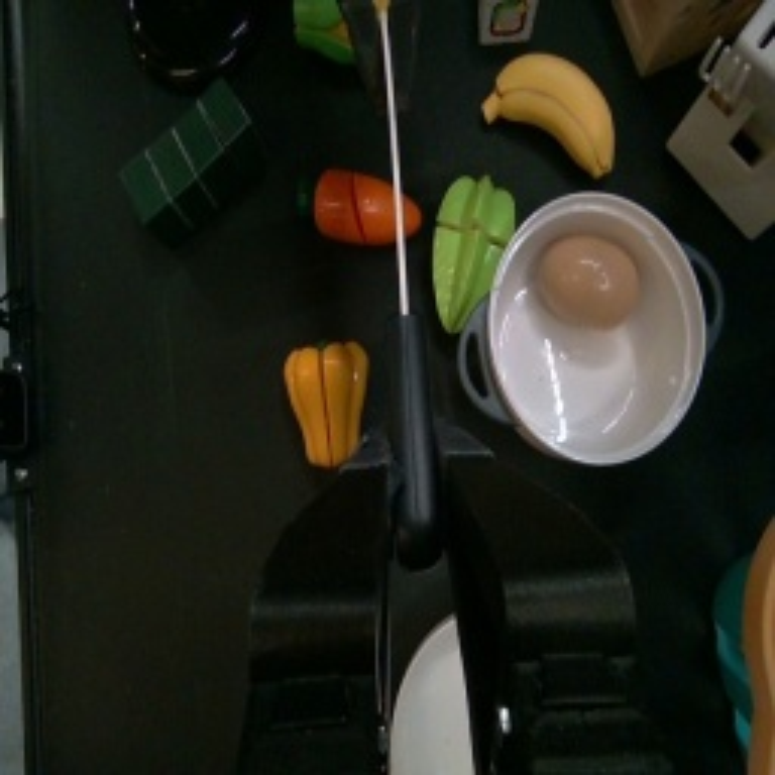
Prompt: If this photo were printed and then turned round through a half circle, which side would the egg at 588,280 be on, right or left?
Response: left

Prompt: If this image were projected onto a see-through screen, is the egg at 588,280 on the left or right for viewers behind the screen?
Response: left

